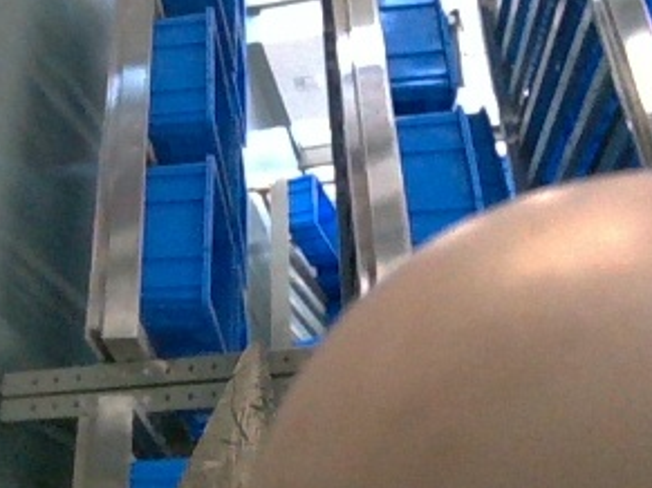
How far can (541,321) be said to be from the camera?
0.07 meters

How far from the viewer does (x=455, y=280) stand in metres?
0.08

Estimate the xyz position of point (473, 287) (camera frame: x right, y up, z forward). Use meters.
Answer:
(0.012, -0.004, 0.078)

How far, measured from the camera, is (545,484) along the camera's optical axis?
0.07 metres

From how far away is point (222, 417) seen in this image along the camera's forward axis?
11.8 centimetres

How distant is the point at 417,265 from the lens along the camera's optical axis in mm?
86

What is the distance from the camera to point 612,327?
0.233 feet

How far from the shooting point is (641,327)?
7.1cm

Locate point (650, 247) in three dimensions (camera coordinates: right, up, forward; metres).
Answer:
(0.025, 0.000, 0.075)

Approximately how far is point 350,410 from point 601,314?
2.2 centimetres

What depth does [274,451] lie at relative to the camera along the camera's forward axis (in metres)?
0.09

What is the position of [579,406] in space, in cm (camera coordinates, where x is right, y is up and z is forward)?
(1.8, -1.2, 6.8)

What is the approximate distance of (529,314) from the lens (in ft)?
0.24
